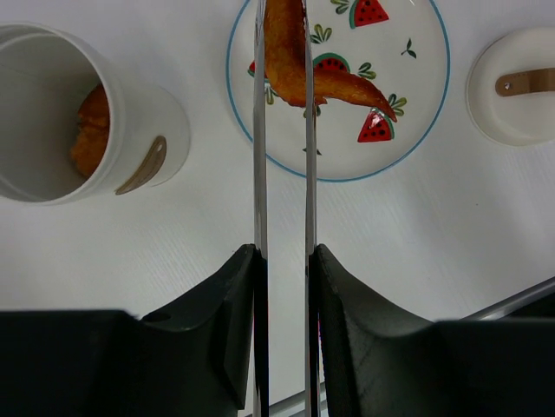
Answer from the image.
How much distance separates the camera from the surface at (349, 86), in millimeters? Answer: 186 millimeters
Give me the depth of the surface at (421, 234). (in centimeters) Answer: 35.0 centimeters
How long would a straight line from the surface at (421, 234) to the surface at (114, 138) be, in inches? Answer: 11.6 inches
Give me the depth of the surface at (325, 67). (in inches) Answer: 12.7 inches
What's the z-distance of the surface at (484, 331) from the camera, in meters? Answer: 0.032 meters
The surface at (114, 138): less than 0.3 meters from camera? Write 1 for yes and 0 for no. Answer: 1
